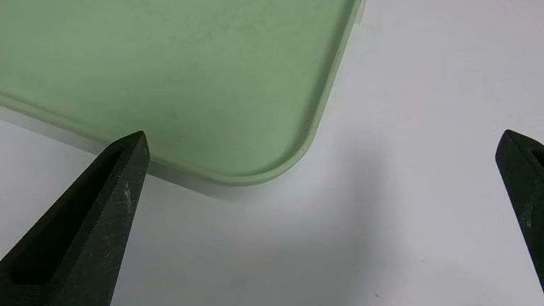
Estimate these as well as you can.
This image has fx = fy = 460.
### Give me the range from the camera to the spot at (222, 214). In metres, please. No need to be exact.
It's 0.19 metres away.

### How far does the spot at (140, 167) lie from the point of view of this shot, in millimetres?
Somewhere near 114 millimetres.

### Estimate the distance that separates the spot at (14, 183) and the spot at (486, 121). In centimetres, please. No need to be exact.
My estimate is 22 centimetres.

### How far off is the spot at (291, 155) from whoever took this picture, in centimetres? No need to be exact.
The depth is 20 centimetres.

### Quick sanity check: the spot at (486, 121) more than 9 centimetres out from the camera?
Yep

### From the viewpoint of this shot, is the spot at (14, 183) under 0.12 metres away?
Nope

